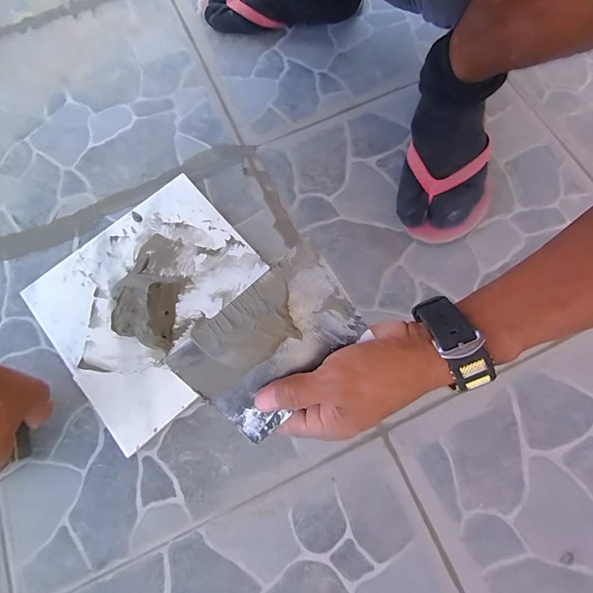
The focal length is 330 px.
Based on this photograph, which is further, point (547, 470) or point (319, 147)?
point (319, 147)

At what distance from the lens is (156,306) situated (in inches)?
15.22

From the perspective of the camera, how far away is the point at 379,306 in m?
0.404

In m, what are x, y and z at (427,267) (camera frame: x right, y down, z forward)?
(0.164, -0.039, 0.412)

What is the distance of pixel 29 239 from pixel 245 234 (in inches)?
11.60

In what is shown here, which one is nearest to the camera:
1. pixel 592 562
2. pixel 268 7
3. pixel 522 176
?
pixel 592 562

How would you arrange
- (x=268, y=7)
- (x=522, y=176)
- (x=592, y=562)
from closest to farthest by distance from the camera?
(x=592, y=562) → (x=522, y=176) → (x=268, y=7)

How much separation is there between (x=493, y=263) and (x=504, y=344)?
0.788ft

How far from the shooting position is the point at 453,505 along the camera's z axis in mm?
355

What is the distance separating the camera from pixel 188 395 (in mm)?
379

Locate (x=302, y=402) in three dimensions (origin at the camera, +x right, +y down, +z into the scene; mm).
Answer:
(4, 73, 237)

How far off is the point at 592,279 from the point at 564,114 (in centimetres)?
41.8

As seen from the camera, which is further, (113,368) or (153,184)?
(153,184)

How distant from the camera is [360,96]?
18.67 inches

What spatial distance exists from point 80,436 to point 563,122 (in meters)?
0.749

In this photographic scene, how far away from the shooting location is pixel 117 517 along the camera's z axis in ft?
1.184

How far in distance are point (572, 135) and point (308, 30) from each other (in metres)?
0.424

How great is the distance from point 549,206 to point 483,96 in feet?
0.565

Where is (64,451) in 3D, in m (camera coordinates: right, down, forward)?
(-0.256, 0.169, 0.376)

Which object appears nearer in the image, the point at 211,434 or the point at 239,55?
the point at 211,434

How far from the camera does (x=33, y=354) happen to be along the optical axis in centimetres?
40.1

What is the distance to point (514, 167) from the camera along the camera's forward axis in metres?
0.440

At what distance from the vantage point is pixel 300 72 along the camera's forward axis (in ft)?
1.610
